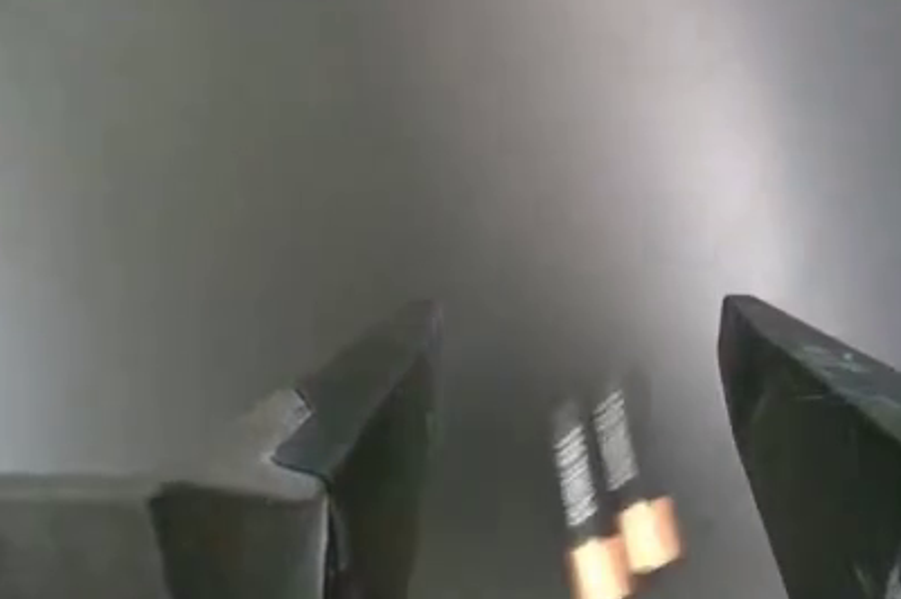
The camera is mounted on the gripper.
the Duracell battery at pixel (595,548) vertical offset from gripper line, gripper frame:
8.1 cm down
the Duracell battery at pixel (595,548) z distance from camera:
17.3 cm
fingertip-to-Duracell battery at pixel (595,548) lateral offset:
1.0 cm right
